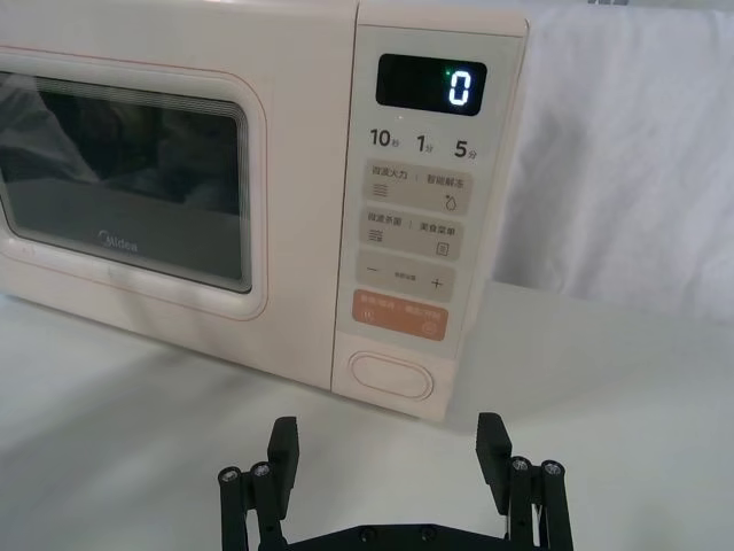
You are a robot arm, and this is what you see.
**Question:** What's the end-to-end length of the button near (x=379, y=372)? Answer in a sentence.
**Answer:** I'd say 55 mm.

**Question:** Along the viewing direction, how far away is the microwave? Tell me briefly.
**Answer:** Close to 269 mm.

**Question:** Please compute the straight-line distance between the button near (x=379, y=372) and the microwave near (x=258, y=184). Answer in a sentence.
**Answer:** I get 140 mm.

